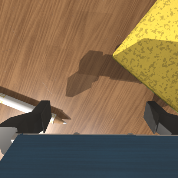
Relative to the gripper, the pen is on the left.
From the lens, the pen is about 6.2 in away.
